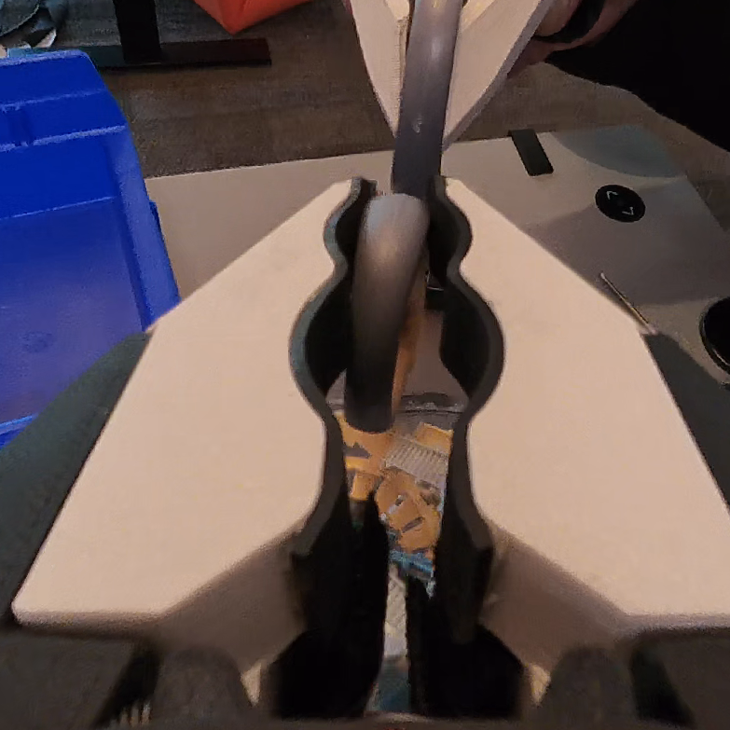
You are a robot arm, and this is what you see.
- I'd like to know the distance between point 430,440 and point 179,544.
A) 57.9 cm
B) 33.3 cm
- B
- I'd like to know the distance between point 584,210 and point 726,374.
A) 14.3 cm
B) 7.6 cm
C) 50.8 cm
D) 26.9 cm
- A
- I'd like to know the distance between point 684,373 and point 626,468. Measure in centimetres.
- 1.8 cm
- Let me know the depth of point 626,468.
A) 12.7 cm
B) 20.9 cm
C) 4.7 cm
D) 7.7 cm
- D
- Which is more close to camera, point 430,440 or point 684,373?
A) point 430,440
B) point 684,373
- B
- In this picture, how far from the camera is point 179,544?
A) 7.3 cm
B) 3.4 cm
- A
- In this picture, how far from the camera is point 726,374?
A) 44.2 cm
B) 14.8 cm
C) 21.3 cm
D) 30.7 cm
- A
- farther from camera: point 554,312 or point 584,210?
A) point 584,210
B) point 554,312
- A
